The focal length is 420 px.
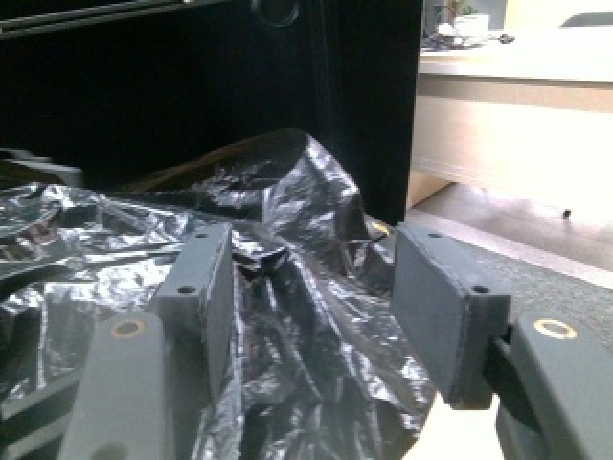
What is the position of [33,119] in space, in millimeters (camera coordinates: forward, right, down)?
(1092, -755, -305)

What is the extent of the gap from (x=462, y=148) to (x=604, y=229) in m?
0.678

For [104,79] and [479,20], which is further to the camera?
[479,20]

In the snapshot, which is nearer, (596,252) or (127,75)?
(127,75)

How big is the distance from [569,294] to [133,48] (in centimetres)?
163.0

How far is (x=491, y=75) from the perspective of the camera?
1500mm

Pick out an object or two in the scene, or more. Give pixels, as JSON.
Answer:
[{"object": "crumpled bag", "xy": [274, 315]}]

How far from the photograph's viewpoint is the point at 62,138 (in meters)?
1.163

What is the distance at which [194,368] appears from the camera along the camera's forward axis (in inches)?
2.93

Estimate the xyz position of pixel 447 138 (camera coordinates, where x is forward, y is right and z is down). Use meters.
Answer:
(1.747, 0.573, -0.373)

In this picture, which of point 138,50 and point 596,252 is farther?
point 596,252

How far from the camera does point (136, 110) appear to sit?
128.6cm

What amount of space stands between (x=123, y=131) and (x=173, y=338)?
54.06 inches

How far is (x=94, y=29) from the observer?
1.117 m

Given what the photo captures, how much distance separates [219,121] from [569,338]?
5.078 ft

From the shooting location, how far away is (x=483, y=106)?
1572 mm

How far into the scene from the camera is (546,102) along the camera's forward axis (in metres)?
1.407

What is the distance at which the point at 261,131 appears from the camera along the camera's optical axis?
1658 mm
